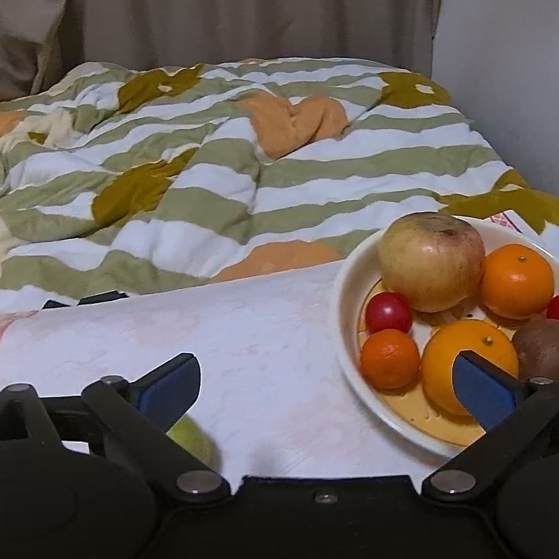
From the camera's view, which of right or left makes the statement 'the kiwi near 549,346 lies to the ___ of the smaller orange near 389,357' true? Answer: Right.
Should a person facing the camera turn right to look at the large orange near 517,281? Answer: No.
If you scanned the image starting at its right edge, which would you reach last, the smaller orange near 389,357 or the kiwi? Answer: The smaller orange.
